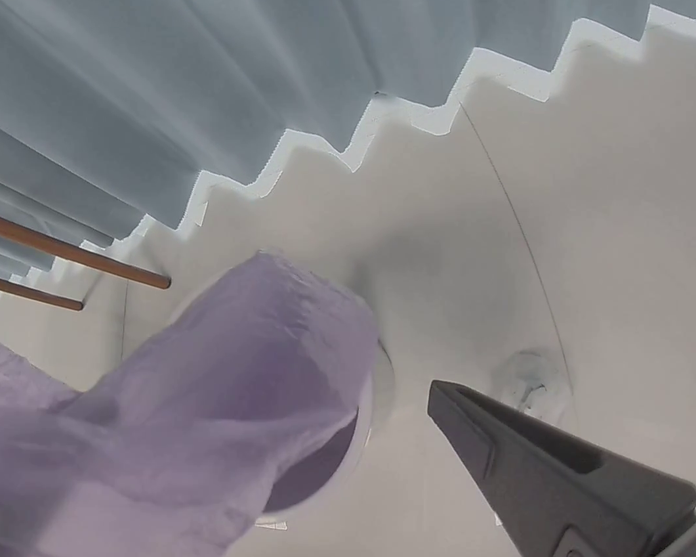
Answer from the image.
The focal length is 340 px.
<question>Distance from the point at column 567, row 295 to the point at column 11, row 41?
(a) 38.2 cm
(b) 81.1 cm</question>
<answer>(b)</answer>
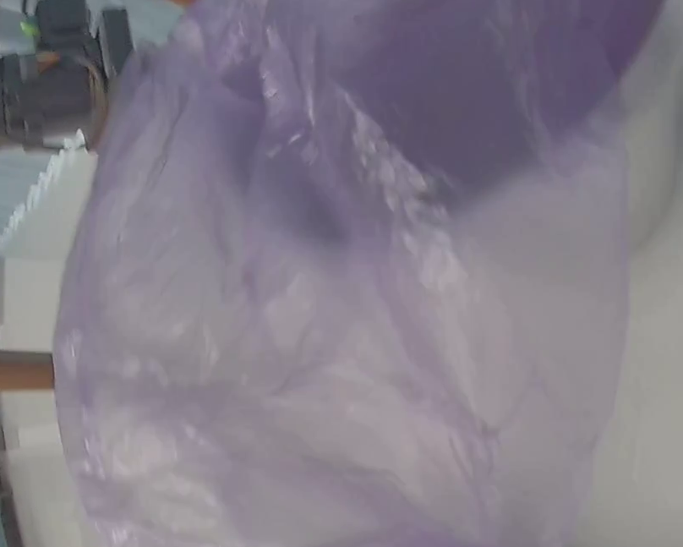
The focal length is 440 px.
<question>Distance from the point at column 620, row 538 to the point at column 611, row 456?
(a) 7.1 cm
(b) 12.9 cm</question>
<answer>(a)</answer>
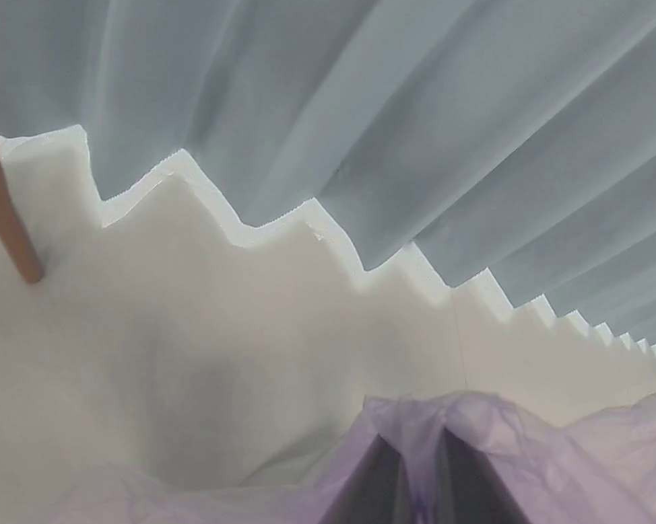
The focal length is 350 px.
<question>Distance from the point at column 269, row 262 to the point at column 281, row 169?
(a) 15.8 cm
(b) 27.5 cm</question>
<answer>(a)</answer>
